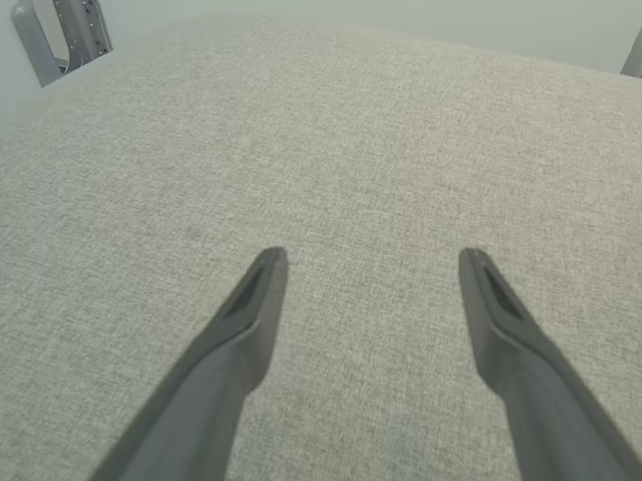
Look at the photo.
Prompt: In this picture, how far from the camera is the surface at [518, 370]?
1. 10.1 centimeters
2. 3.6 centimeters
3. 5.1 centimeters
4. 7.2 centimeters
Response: 4. 7.2 centimeters

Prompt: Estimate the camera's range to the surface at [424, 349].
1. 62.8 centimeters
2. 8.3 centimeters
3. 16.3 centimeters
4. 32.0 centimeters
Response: 3. 16.3 centimeters

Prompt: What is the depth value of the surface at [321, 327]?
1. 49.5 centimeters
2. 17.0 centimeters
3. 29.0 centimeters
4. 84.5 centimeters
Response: 2. 17.0 centimeters

